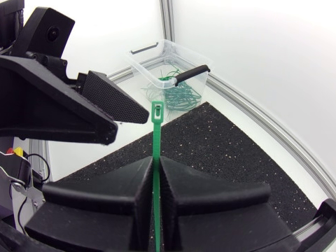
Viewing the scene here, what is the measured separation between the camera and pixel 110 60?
2.084 feet

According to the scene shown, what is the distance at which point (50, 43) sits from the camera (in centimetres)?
10.1

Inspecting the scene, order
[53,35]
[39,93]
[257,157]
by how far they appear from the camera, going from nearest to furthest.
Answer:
1. [39,93]
2. [53,35]
3. [257,157]

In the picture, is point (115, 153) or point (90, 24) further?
point (90, 24)

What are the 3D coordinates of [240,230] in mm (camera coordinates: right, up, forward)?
(19, -27, 32)

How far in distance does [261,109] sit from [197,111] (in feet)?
0.752

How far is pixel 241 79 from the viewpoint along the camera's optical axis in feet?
1.682

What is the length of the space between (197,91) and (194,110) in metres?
0.065

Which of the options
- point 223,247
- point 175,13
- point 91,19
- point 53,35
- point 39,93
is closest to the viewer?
point 223,247

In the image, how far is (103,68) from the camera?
63.9 cm

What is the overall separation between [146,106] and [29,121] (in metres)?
0.506

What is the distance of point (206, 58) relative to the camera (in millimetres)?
439

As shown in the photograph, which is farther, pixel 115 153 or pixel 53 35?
pixel 115 153

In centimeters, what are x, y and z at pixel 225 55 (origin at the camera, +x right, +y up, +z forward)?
(21.6, 25.4, 51.7)

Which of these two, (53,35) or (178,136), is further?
(178,136)

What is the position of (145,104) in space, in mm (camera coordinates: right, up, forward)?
(-80, 78, 575)

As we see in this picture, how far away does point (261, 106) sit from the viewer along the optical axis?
0.485 m

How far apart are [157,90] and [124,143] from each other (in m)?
0.189

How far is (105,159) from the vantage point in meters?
0.423

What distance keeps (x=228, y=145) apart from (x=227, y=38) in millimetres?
356

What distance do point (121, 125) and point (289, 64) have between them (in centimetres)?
55.6

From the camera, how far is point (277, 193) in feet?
1.044

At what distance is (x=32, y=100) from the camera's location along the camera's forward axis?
0.216ft
